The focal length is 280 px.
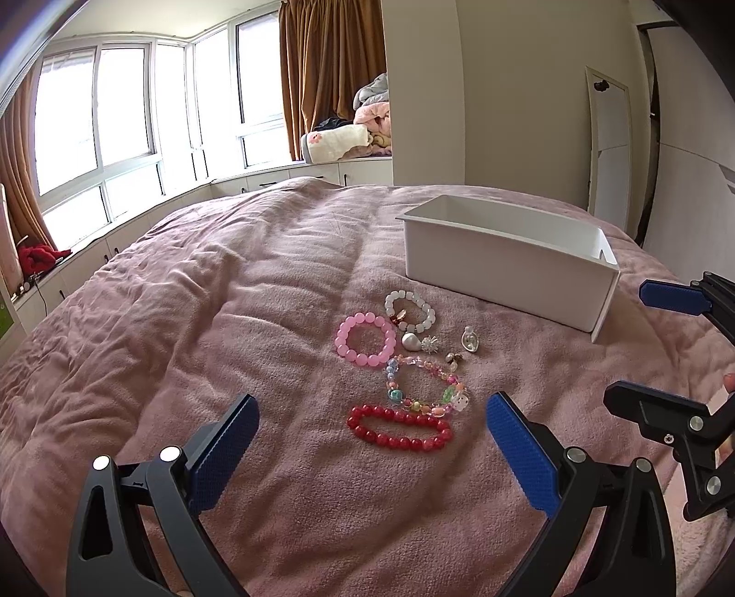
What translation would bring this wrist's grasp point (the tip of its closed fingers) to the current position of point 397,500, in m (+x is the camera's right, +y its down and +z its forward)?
(0.020, 0.098, 0.042)

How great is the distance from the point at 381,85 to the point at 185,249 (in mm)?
1726

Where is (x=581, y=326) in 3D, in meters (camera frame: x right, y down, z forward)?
(0.265, 0.012, 0.283)

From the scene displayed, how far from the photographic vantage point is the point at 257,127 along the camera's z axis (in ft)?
6.560

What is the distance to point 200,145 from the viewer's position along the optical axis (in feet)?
6.948

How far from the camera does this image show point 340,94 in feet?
5.392

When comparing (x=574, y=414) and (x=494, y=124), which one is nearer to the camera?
(x=574, y=414)

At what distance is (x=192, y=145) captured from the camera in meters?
2.092

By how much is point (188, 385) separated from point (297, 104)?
2.363 meters

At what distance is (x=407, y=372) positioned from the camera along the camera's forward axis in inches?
10.83

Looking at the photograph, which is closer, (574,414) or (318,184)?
(574,414)

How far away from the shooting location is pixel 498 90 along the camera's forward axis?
1.003 m

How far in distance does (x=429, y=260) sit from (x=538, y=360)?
19.3cm

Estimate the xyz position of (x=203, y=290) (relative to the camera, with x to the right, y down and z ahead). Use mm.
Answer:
(-253, -40, 372)

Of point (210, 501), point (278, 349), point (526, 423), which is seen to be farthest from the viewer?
point (278, 349)

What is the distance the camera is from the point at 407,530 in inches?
6.18

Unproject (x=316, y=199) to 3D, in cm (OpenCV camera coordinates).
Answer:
(-15.8, -34.1, 75.9)

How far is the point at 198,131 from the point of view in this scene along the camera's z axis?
201.6 cm

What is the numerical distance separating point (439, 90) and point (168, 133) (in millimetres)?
2457

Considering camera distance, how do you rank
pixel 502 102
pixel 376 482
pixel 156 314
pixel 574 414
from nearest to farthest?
pixel 376 482, pixel 574 414, pixel 156 314, pixel 502 102

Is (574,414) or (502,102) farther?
(502,102)

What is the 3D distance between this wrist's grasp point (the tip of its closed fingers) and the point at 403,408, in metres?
0.123

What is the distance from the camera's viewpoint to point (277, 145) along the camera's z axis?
2.111 m

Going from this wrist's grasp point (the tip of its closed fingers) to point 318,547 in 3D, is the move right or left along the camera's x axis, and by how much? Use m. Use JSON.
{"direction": "left", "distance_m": 0.035}

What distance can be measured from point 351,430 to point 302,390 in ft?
0.200

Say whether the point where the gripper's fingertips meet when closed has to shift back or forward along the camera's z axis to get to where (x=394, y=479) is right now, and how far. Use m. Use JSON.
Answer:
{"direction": "forward", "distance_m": 0.054}

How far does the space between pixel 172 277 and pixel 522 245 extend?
1.675 feet
